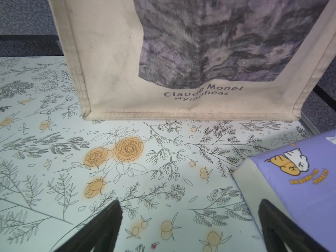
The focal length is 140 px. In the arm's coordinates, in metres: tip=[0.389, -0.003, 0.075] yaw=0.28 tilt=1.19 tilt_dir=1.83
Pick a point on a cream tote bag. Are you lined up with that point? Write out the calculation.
Cream tote bag: at (181, 66)
Spot straight below the gripper: (186, 226)
Gap right in the picture: about -0.009 m
Gap up in the picture: about 0.117 m
Picture right, in the arm's axes = (cos(yaw), sin(yaw)) = (cos(0.28), sin(0.28)) = (0.961, 0.276)
Picture up, in the arm's axes = (-sin(yaw), cos(yaw)) = (-0.276, 0.961)
Move = gap right * picture right + gap up * picture up = -0.009 * (0.961, 0.276) + 0.117 * (-0.276, 0.961) = (-0.041, 0.110) m
Target = tip + move = (0.389, -0.003) + (-0.041, 0.110) = (0.348, 0.107) m
Distance to move = sqrt((-0.041)^2 + 0.110^2) = 0.117 m
Lined up (within 0.02 m)? 0.117 >= 0.02, so no
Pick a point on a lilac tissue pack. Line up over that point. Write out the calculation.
Lilac tissue pack: at (333, 185)
Spot straight below the gripper: (186, 226)
Gap right in the picture: about 0.114 m
Gap up in the picture: about 0.015 m
Picture right, in the arm's axes = (cos(yaw), sin(yaw)) = (cos(0.28), sin(0.28)) = (0.961, 0.276)
Picture up, in the arm's axes = (-sin(yaw), cos(yaw)) = (-0.276, 0.961)
Move = gap right * picture right + gap up * picture up = 0.114 * (0.961, 0.276) + 0.015 * (-0.276, 0.961) = (0.105, 0.046) m
Target = tip + move = (0.389, -0.003) + (0.105, 0.046) = (0.494, 0.043) m
Distance to move = sqrt(0.105^2 + 0.046^2) = 0.115 m
Lined up before moving (within 0.02 m)? 0.115 >= 0.02, so no
